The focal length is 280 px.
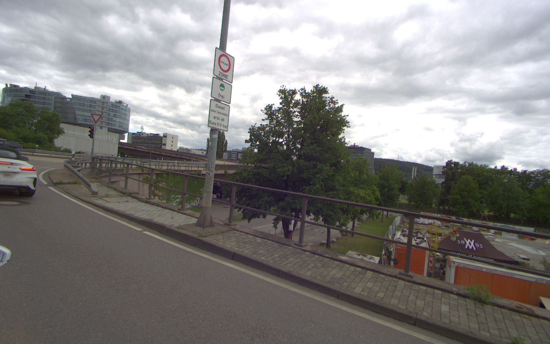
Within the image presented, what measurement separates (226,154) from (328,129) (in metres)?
56.5

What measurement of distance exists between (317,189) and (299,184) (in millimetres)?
2510

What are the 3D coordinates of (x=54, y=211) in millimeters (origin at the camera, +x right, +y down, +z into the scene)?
(-5375, 734, 6865)

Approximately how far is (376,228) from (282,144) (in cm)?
3220

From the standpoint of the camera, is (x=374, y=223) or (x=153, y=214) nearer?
(x=153, y=214)

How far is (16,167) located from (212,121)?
5.34 meters

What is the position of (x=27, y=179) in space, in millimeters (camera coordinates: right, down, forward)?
(-6414, -5, 7283)

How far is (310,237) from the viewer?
34786 millimetres

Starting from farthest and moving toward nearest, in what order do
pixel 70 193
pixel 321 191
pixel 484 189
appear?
1. pixel 484 189
2. pixel 321 191
3. pixel 70 193

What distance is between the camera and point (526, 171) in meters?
76.8

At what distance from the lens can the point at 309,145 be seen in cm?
1954

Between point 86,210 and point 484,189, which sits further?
point 484,189

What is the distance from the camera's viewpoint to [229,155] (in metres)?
73.7

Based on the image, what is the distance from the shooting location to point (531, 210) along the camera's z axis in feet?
206

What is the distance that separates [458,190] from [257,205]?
206 feet

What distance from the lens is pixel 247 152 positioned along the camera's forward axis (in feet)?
72.5

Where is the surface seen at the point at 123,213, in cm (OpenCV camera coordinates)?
(-395, 84, 732)

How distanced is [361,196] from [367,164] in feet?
36.9

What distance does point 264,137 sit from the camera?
889 inches

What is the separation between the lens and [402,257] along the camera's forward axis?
21.4 metres

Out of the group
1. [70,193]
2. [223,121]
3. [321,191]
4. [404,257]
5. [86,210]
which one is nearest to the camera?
[223,121]

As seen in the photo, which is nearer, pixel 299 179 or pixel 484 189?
pixel 299 179

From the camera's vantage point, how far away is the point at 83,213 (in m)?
7.13
